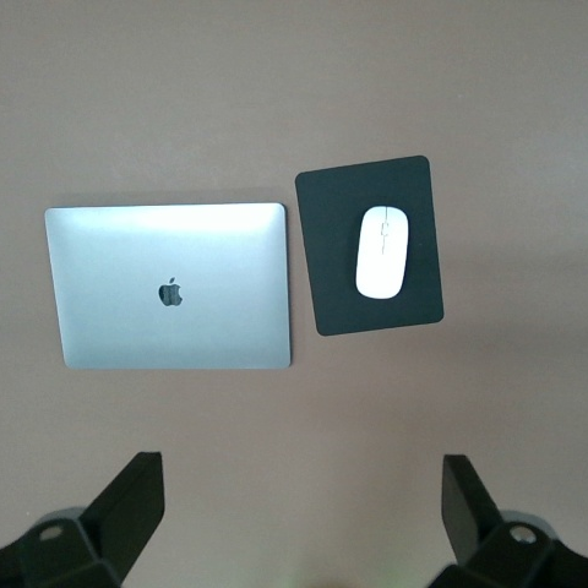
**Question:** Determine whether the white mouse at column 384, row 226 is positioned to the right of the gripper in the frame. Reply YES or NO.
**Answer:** YES.

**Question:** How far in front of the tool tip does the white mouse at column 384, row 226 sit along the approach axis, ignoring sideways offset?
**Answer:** 41.0 centimeters.

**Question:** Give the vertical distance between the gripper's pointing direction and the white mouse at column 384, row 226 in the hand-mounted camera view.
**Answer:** Up: 11.3 centimeters.

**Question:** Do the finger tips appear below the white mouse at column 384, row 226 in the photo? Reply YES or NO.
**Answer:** YES.

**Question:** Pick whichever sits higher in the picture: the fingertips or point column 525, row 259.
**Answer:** Point column 525, row 259.

